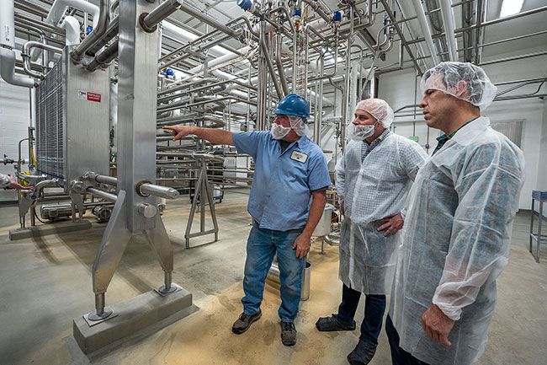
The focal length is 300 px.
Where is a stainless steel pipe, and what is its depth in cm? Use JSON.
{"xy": [157, 190], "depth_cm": 177.4}
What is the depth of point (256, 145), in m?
2.31
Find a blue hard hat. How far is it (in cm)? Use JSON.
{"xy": [293, 106], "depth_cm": 211.0}
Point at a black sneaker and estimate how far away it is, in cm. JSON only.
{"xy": [333, 324], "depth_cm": 227.5}
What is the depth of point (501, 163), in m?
1.23
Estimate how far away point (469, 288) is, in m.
1.24
